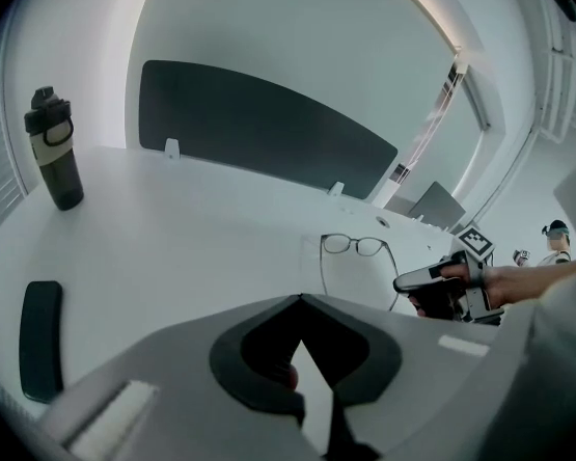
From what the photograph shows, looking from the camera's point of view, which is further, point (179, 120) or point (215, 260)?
point (179, 120)

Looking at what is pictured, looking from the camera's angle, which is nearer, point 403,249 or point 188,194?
point 188,194

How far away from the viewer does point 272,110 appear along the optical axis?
0.334m

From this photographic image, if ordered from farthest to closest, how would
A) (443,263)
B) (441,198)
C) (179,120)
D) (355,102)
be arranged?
(441,198) → (355,102) → (179,120) → (443,263)

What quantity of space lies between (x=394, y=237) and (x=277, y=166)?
0.490 meters

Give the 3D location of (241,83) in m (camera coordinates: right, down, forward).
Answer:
(-0.118, -0.339, 0.275)

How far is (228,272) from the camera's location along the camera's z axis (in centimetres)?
23.7

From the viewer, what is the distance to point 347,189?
21.49 inches

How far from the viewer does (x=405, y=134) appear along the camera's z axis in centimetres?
54.2

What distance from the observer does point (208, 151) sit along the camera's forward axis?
1.268ft

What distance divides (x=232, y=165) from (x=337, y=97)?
1.501 ft

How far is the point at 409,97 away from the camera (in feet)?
1.394

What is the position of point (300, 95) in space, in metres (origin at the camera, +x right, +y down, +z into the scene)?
(0.024, -0.337, 0.311)

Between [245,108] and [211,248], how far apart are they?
0.338 m

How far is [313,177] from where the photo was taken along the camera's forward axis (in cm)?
49.7

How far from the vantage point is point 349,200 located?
1.884 feet

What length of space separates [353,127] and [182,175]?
1.598 feet

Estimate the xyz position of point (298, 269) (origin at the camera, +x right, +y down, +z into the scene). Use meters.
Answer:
(0.019, 0.073, 0.287)

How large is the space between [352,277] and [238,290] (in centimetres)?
23.0

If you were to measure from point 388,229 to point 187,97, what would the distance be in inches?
29.81

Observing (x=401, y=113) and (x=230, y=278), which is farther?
(x=401, y=113)

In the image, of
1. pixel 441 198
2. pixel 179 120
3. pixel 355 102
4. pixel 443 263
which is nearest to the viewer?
pixel 443 263

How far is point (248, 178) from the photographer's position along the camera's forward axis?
0.434 meters
